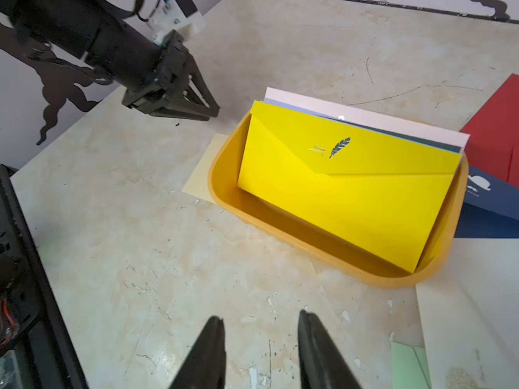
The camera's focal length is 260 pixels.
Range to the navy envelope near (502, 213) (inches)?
Around 10.0 inches

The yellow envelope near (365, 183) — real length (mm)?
Around 217 millimeters

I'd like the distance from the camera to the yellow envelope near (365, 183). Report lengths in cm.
Around 26.1 centimeters

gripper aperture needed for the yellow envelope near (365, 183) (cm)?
Around 10.8 centimeters

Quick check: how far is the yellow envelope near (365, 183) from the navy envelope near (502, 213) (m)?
Around 0.135 meters

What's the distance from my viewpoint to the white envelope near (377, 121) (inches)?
Around 10.6 inches

